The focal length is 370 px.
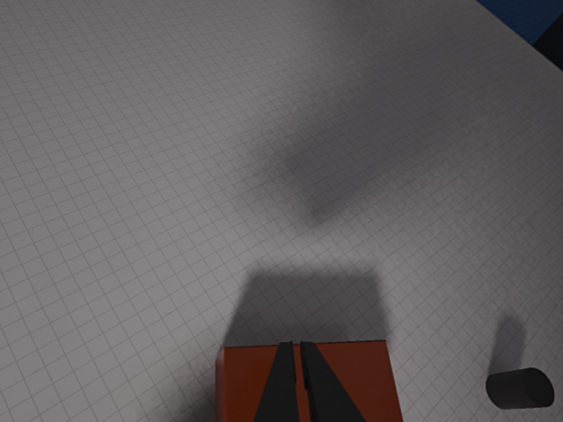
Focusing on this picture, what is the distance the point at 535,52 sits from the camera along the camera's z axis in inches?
17.55

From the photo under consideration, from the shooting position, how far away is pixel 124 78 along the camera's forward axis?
0.260m

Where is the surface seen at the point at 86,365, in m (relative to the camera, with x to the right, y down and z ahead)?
(-0.090, 0.071, 0.168)

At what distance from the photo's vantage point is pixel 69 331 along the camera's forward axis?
17.3cm

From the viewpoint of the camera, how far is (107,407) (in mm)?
162

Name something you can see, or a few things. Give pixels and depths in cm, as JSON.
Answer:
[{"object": "cylinder", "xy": [520, 389], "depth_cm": 19.0}, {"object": "block", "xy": [345, 359], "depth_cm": 16.2}]

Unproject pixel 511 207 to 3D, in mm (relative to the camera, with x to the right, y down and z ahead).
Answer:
(185, -2, 295)

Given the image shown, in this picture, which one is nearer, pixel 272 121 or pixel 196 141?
pixel 196 141

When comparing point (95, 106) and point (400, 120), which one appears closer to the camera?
point (95, 106)

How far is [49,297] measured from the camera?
17.8cm

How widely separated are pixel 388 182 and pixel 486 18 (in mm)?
339

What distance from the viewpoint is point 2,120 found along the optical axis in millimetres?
219

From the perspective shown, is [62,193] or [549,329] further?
[549,329]

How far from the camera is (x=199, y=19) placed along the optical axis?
31.4 cm

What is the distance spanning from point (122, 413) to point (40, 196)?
0.403 feet

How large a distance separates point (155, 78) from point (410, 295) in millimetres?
232

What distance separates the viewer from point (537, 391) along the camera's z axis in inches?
7.45
